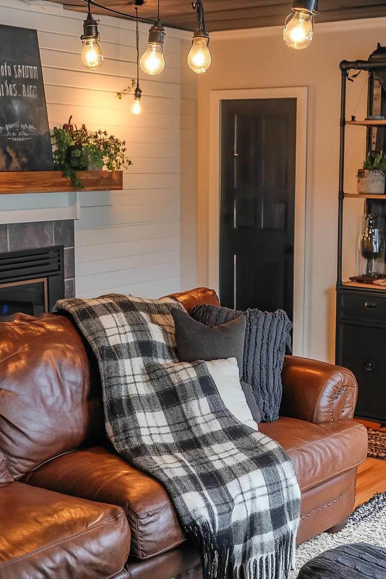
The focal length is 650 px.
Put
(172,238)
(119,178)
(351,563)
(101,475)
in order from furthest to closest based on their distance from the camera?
1. (172,238)
2. (119,178)
3. (101,475)
4. (351,563)

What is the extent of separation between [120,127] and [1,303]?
165 centimetres

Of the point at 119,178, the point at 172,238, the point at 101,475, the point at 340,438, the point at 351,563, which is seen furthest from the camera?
the point at 172,238

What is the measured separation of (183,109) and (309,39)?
326 centimetres

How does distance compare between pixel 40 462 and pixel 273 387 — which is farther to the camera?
pixel 273 387

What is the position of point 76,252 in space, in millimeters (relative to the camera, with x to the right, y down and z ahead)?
(-823, -261, 4594)

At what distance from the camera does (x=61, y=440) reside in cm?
244

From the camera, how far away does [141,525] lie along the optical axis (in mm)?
2010

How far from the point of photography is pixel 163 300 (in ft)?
9.98

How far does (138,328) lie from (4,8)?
2.39 meters

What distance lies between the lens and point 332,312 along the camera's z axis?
5.00 metres

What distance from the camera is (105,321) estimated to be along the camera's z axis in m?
2.68

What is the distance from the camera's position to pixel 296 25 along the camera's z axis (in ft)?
7.30

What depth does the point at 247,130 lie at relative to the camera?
528cm

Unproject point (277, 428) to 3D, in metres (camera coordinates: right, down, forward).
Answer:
(0.35, 0.58, 2.71)

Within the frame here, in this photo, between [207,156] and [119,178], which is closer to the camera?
[119,178]

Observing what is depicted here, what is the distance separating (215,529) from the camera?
6.95ft

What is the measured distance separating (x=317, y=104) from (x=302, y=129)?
0.71 ft

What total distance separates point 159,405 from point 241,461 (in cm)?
42

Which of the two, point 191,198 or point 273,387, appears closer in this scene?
point 273,387

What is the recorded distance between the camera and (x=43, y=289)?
4.39 metres

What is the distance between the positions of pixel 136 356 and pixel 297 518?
0.88 m

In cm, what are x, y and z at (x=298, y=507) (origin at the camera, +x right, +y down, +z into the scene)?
(39, 80, 237)
